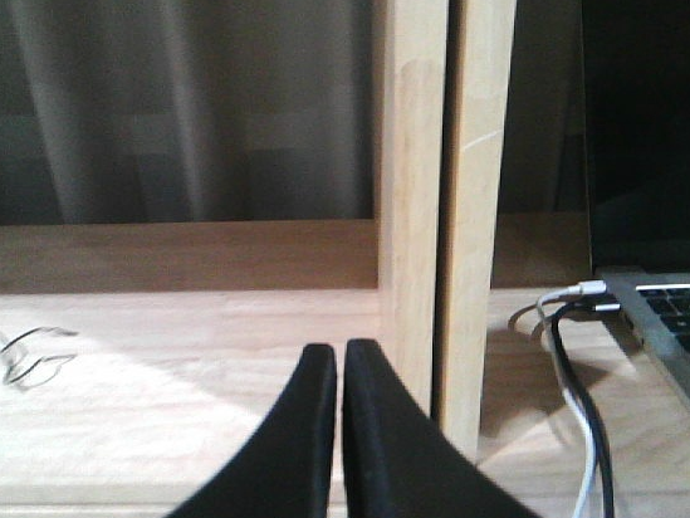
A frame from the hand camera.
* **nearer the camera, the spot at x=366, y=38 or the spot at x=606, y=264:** The spot at x=606, y=264
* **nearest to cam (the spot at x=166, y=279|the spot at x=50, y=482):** The spot at x=50, y=482
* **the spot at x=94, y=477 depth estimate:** 0.312 m
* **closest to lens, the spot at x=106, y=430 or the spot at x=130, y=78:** The spot at x=106, y=430
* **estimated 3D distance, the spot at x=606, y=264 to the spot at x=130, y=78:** 0.453 m
